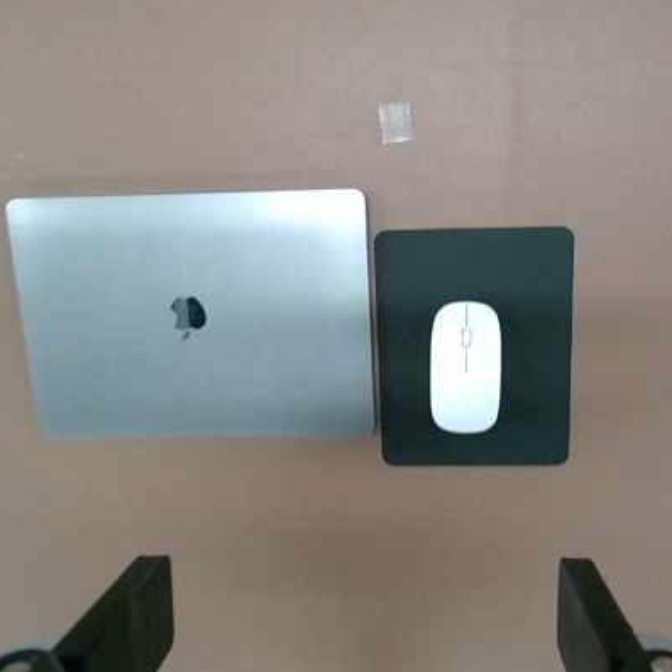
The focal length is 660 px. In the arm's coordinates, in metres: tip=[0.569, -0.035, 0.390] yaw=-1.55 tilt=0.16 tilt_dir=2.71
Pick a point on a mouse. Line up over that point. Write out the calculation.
Mouse: pixel (464, 339)
Spot straight below the gripper: (430, 289)
Error right in the image ≈ 0.028 m
Error up in the image ≈ -0.040 m
Image right, in the arm's axes = (cos(yaw), sin(yaw)) = (cos(-1.55), sin(-1.55)) = (0.021, -1.000)
Image up, in the arm's axes = (-sin(yaw), cos(yaw)) = (1.000, 0.021)
Move = error right * image right + error up * image up = 0.028 * (0.021, -1.000) + (-0.040) * (1.000, 0.021) = (-0.039, -0.029) m
New position = tip + move = (0.569, -0.035) + (-0.039, -0.029) = (0.530, -0.064) m
Length of the move = sqrt((-0.039)^2 + (-0.029)^2) = 0.049 m
Lined up before the move (within 0.02 m)? 0.049 >= 0.02, so no
